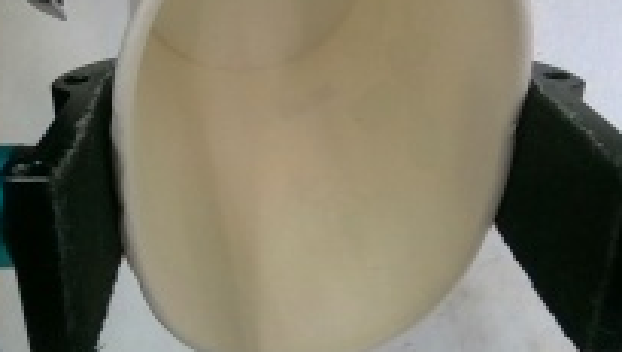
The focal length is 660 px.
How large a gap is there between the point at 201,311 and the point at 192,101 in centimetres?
6.3

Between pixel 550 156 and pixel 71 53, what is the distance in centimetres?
20.6

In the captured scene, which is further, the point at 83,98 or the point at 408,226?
the point at 408,226

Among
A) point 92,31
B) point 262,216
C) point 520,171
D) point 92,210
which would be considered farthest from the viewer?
point 92,31

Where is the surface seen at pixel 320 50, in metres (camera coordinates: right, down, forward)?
(0.002, -0.030, 0.157)

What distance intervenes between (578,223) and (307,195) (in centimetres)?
5.6

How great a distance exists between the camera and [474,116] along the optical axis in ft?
0.35

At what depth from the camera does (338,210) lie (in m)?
0.13

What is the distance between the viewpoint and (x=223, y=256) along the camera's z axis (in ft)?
0.36

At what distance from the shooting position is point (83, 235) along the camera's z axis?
7.7cm

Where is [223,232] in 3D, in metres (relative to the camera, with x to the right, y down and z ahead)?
(-0.015, 0.010, 0.114)

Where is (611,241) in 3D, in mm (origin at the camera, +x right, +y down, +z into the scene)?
(34, 7, 80)

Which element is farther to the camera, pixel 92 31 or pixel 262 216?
pixel 92 31

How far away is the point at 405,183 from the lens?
121mm

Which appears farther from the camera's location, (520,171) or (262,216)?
(262,216)

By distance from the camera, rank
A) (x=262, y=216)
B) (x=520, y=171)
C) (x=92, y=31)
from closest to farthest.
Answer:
(x=520, y=171) < (x=262, y=216) < (x=92, y=31)

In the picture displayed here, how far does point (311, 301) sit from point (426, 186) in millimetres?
29

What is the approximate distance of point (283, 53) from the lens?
160 millimetres

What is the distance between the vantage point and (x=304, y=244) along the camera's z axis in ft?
0.39

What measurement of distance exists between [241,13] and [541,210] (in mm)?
85

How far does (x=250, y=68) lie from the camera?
16.0cm

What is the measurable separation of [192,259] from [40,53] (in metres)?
0.18

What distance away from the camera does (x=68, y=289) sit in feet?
0.24
